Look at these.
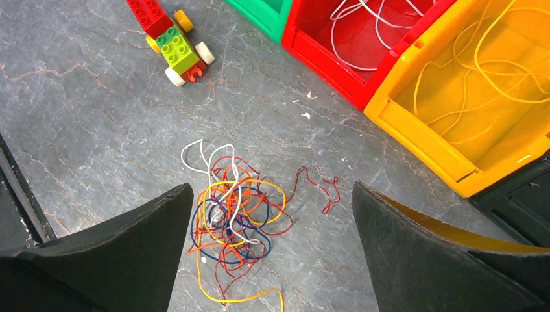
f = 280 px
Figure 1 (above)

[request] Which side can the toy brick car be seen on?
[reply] left
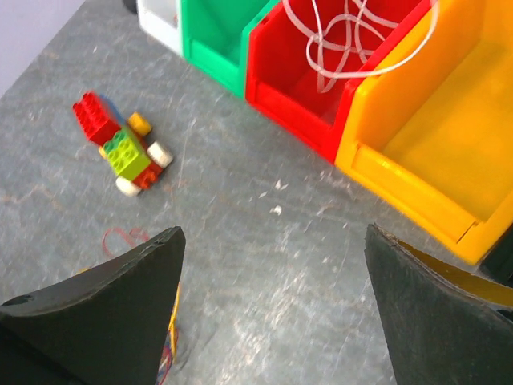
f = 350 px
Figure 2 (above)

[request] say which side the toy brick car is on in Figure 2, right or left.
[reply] left
